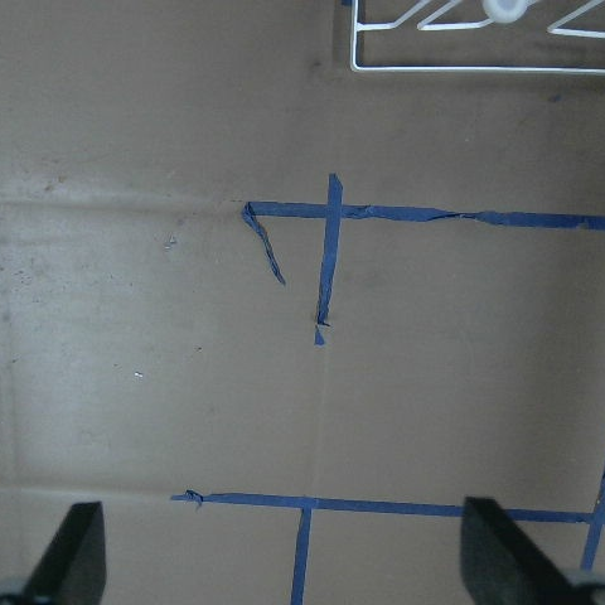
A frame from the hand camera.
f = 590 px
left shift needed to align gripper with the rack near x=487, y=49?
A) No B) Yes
A)
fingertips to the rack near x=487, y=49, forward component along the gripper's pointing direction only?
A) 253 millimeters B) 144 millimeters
A)
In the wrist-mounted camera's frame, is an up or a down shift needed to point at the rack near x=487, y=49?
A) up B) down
A)
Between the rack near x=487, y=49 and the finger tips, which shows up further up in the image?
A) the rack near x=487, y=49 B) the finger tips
A)
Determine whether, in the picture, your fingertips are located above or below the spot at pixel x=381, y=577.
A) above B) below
A)
